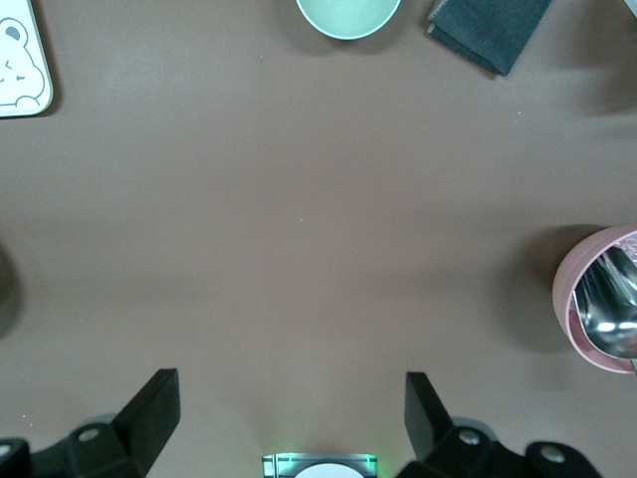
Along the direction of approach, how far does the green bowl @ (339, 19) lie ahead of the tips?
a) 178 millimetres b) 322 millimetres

b

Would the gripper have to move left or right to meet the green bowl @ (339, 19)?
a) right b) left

a

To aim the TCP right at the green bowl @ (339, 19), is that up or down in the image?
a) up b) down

a

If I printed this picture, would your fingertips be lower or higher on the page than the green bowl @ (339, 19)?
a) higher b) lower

b

